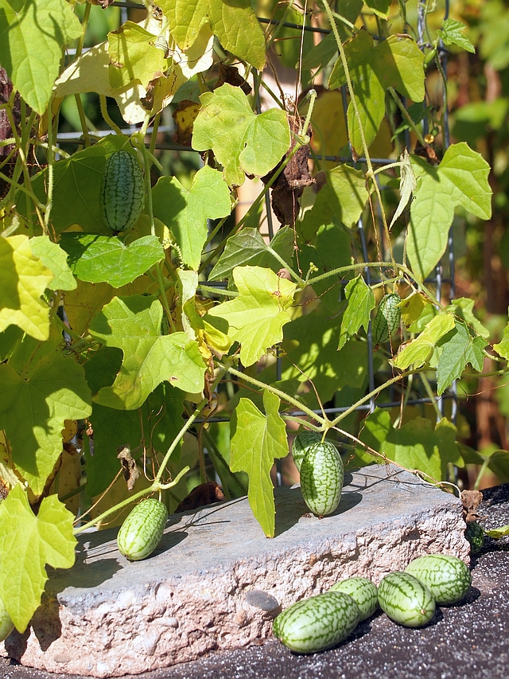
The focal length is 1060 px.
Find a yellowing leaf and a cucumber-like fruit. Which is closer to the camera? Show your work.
Yellowing leaf: pixel (258, 454), depth ≈ 35.5 cm
Cucumber-like fruit: pixel (317, 622), depth ≈ 32.2 cm
Compare the depths: 32.2 < 35.5
Answer: cucumber-like fruit
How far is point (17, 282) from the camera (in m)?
0.31
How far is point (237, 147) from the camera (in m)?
0.38
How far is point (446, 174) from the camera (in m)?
0.44
